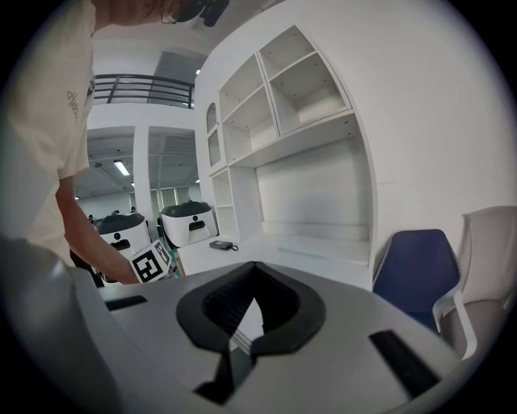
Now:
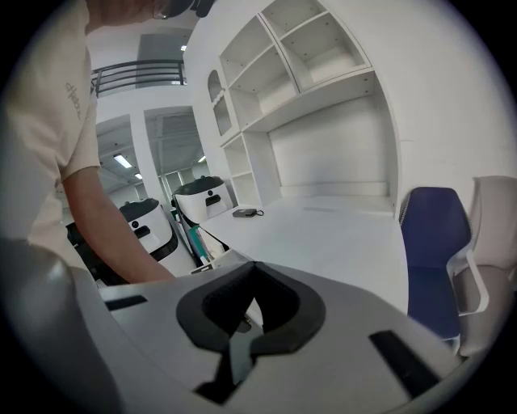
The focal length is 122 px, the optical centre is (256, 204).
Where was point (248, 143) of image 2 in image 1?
[233, 178]
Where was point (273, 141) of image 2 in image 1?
[259, 177]
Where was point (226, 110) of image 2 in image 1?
[218, 143]
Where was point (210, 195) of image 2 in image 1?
[195, 220]
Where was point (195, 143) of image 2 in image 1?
[193, 165]
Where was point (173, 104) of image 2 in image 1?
[177, 125]
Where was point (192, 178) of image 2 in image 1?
[186, 197]
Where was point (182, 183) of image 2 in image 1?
[175, 200]
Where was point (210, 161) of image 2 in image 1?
[202, 186]
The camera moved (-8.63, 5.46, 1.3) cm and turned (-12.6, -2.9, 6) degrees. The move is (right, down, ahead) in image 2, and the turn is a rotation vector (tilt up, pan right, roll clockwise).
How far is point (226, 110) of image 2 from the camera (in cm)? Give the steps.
In image 1: (218, 143)
Lens distortion: too large to triangulate
Depth by eye ≈ 68.6 cm
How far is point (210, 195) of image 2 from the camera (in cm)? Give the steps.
In image 1: (195, 220)
Lens distortion: small
With the camera's turn undone = (195, 220) rotated by (12.6, 2.9, -6) degrees = (204, 199)
Parallax in x = 204 - 210 = -6 px, too small to triangulate
Depth by eye ≈ 114.8 cm
